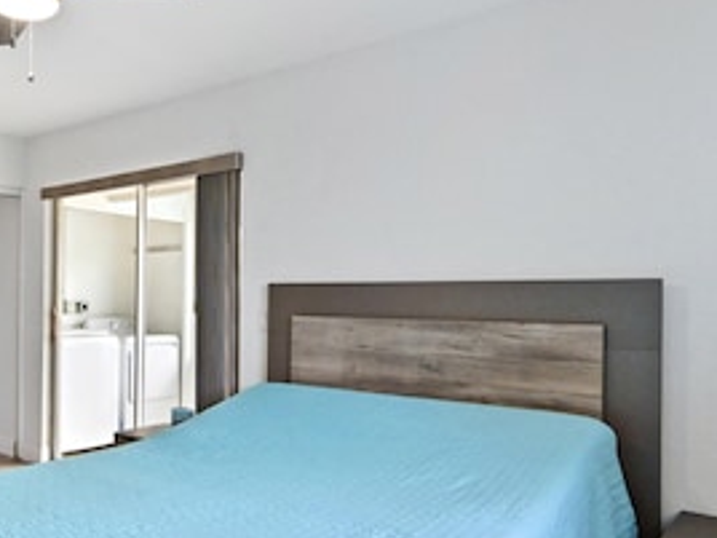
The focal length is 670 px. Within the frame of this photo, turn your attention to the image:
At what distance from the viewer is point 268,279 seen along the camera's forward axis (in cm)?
353

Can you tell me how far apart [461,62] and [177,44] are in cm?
128

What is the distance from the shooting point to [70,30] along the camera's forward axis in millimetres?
2829

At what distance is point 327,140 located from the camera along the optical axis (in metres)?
3.43

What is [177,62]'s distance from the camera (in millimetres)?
3349

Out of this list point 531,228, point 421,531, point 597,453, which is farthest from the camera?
point 531,228

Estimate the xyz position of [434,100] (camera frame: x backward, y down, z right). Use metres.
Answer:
(-3.19, -0.74, 0.28)

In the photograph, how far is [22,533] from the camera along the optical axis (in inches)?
60.1

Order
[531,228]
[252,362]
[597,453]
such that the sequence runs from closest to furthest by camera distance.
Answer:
[597,453]
[531,228]
[252,362]

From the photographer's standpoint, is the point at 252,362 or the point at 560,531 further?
the point at 252,362

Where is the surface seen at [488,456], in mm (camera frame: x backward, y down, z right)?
(-2402, 634, 394)

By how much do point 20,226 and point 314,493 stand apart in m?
3.70

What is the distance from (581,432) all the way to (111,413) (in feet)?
11.8

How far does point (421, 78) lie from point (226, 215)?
1.22 meters

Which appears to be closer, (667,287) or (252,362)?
(667,287)

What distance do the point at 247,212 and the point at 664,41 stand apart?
6.26 feet

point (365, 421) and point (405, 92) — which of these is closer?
point (365, 421)

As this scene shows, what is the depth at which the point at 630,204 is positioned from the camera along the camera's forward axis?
2.82 m

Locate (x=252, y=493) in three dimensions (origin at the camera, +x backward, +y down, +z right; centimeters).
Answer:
(-206, 71, -35)

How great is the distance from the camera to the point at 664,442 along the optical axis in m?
2.72

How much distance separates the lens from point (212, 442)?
264 cm

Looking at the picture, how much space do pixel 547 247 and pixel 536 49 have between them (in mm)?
799

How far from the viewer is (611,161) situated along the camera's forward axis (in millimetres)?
2857
